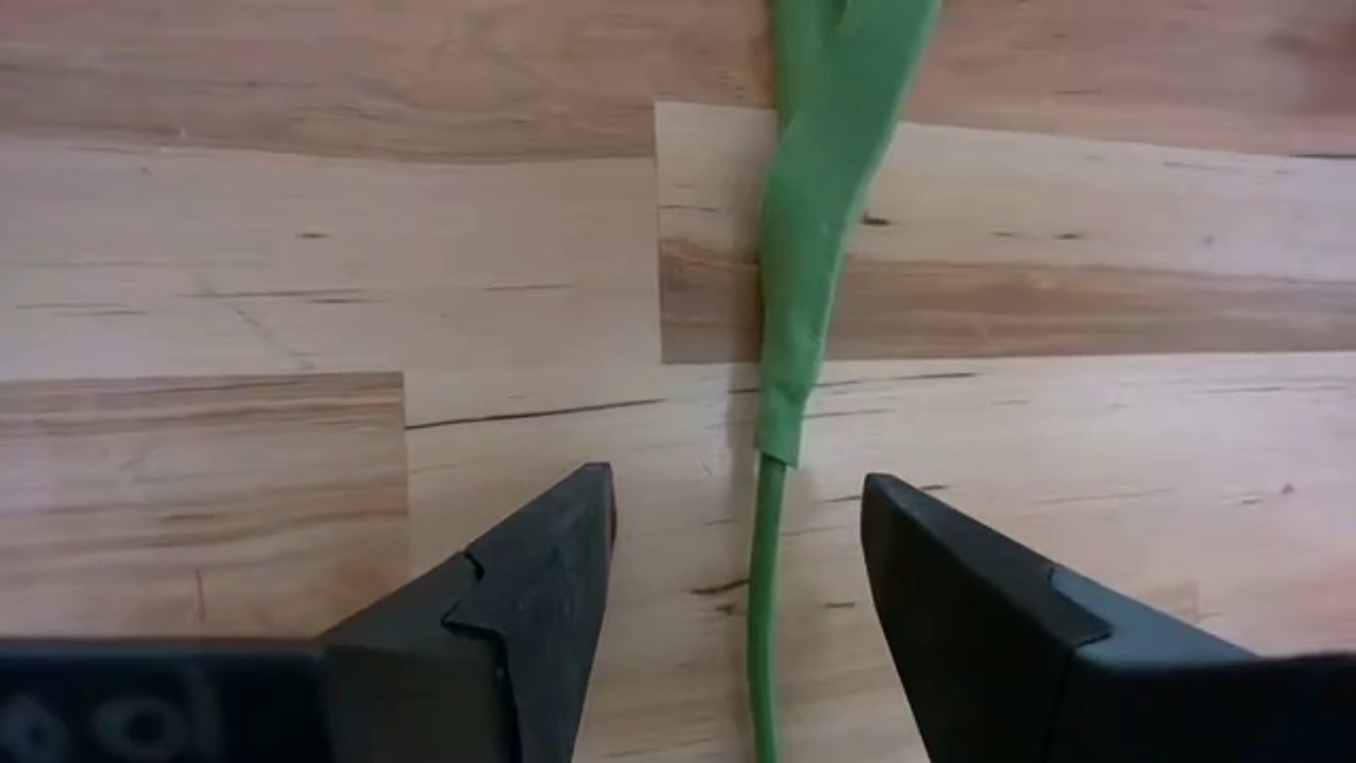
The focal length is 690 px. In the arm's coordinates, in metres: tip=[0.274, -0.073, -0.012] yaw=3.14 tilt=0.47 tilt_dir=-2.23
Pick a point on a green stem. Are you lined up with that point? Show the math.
Green stem: at (768, 615)
Going straight down, the gripper lands at: (746, 506)
Offset right in the picture ≈ 0.000 m
Offset up in the picture ≈ -0.015 m
Picture right, in the arm's axes = (cos(yaw), sin(yaw)) = (cos(3.14), sin(3.14)) = (-1.000, 0.002)
Picture up, in the arm's axes = (-sin(yaw), cos(yaw)) = (-0.002, -1.000)
Move = offset right × picture right + offset up × picture up = 0.000 × (-1.000, 0.002) + (-0.015) × (-0.002, -1.000) = (0.000, 0.015) m
Goal = tip + move = (0.274, -0.073) + (0.000, 0.015) = (0.274, -0.058) m
Length of the move = √(0.000² + 0.015²) = 0.015 m
Lined up (within 0.02 m)? 0.015 < 0.02, so yes
